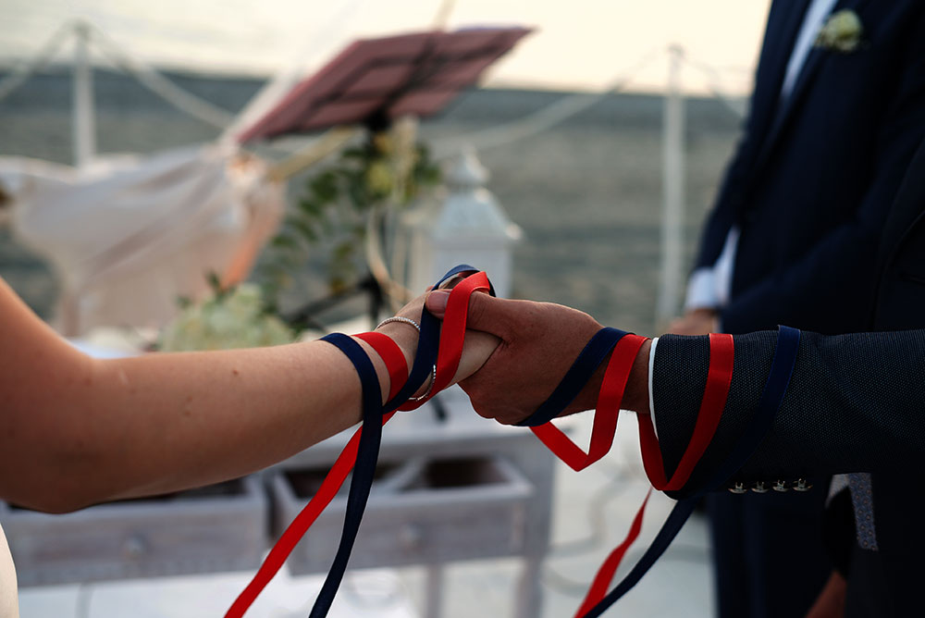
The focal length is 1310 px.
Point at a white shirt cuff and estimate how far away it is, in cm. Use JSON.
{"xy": [650, 384], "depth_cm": 120.9}
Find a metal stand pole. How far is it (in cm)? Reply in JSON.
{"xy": [672, 192], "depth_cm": 326.9}
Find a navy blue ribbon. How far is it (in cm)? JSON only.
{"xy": [575, 376], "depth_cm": 123.2}
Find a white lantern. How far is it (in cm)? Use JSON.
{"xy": [463, 229], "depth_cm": 197.8}
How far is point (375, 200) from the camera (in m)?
2.074
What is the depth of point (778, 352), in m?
1.184
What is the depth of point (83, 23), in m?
3.052
